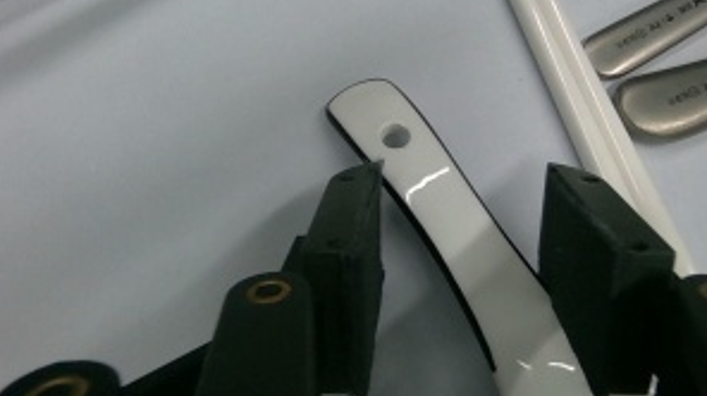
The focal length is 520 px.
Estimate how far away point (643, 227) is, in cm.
7.4
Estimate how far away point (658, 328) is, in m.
0.069
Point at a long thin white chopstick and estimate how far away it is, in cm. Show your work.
Pixel: (603, 144)
Opposite edges: (552, 93), (594, 71)
Size in the image = sqrt((594 - 552)**2 + (93 - 71)**2) = 47 px
Physical size ~ 1.2 cm
Depth = focal length * physical size / size in the image = 520 * 1.2 / 47 = 13.3 cm
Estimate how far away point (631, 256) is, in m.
0.068
